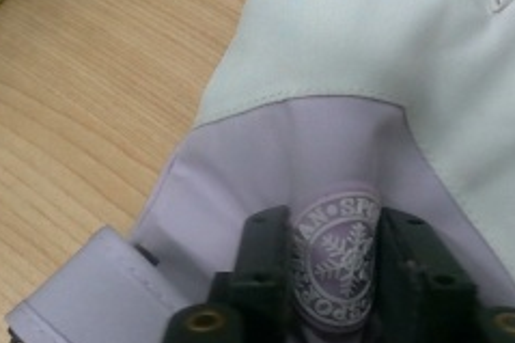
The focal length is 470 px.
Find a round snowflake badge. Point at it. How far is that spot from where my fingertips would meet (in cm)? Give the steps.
Where the fingertips would meet: pixel (322, 255), depth ~ 11.2 cm
Round snowflake badge: pixel (337, 264), depth ~ 9.2 cm
Ahead = object depth - fingertip depth = 9.2 - 11.2 = -2.0 cm
Right of the fingertips ~ 0.1 cm
Down from the fingertips ~ 0.1 cm
Distance = sqrt(ahead**2 + right**2 + down**2) = sqrt((-2.0)**2 + 0.1**2 + 0.1**2) = 2.0 cm
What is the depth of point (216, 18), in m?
0.203
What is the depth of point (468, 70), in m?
0.104
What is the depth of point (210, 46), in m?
0.198
